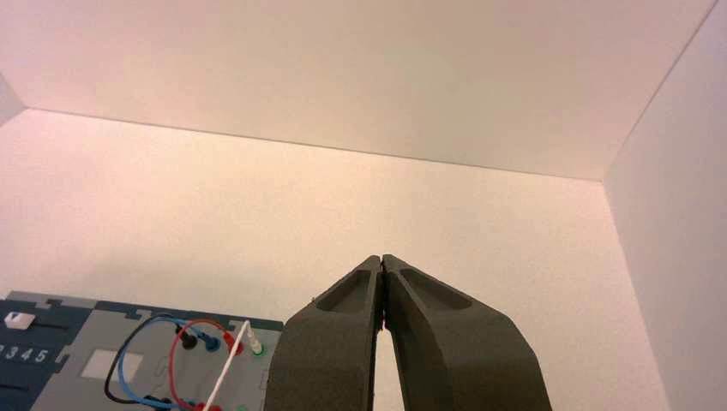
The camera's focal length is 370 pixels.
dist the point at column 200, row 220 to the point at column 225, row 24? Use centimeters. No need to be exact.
30cm
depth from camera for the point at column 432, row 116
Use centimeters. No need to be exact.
58cm
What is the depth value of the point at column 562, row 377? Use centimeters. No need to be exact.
40cm
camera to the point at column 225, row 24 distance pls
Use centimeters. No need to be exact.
54cm
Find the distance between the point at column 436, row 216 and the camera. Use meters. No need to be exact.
0.55m
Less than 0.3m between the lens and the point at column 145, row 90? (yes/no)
no
